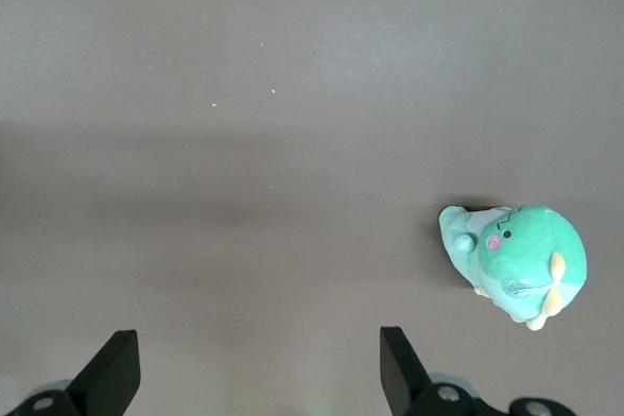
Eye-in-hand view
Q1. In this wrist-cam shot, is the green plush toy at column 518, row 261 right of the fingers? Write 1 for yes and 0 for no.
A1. 1

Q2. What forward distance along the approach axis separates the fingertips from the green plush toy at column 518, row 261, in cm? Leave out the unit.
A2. 24.9

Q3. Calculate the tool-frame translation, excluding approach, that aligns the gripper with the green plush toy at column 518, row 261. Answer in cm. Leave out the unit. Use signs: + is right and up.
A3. [25.1, -4.7]

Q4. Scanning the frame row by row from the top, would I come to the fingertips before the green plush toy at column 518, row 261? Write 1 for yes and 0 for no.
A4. 0

